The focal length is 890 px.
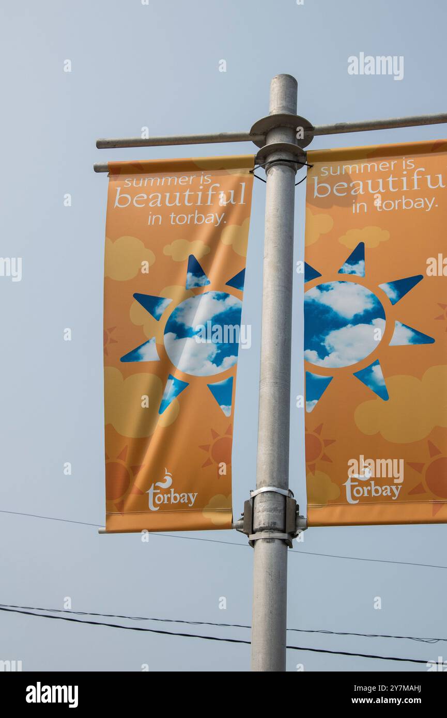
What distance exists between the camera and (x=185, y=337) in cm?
715

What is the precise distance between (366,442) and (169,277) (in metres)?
2.14

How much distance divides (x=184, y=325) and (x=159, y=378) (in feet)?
1.58

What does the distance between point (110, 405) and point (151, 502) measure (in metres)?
0.85

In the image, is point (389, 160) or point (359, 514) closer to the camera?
point (359, 514)

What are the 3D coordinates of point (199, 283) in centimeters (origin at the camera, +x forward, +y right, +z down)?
(728, -20, -62)

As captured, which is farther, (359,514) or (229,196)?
(229,196)

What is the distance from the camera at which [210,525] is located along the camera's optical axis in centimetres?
647

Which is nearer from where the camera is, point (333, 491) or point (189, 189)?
point (333, 491)

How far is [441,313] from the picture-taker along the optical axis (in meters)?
6.80

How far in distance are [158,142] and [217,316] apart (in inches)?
70.5

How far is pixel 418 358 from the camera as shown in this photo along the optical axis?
263 inches

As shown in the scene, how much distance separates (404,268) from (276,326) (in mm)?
1151

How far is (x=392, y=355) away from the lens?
6695 millimetres

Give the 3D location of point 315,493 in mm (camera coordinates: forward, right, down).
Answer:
(6367, 655, 959)

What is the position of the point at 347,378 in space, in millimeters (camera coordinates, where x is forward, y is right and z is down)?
(6652, 923, 144)

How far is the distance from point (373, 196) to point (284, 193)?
75 centimetres

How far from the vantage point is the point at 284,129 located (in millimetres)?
7359

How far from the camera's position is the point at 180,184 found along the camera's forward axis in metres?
7.70

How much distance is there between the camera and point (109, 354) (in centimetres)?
713

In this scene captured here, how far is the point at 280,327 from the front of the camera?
669 cm
